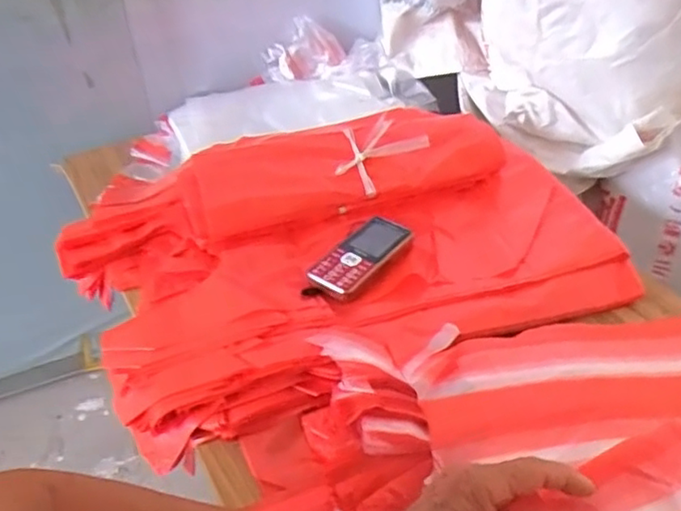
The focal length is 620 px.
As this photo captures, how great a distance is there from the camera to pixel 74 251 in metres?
0.687

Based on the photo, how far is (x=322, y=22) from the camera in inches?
39.42

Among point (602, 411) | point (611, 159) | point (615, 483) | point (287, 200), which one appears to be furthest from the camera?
point (611, 159)

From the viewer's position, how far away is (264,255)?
650mm

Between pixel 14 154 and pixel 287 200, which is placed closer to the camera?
pixel 287 200

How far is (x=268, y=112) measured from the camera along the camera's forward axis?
0.901 metres

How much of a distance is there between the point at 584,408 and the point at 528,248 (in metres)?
0.235

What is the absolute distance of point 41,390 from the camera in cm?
107.8

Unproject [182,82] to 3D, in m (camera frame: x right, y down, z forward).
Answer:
(-0.274, -0.299, 1.074)

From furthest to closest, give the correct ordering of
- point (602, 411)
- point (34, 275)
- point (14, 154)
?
point (34, 275) > point (14, 154) > point (602, 411)

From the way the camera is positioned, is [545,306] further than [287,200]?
No

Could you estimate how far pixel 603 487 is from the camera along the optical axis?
38.3cm

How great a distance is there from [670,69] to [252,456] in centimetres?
66.9

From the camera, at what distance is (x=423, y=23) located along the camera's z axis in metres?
0.891

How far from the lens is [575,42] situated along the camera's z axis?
0.764 meters

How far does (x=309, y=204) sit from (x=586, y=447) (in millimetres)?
374

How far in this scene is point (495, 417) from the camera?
45.7 centimetres

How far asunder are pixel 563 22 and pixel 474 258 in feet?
1.090

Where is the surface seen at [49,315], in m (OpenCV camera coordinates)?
(-0.523, 0.108, 1.117)

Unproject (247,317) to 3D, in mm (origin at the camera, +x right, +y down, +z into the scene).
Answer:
(-84, 56, 564)

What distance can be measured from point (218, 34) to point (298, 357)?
2.004 feet

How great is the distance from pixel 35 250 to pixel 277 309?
684mm
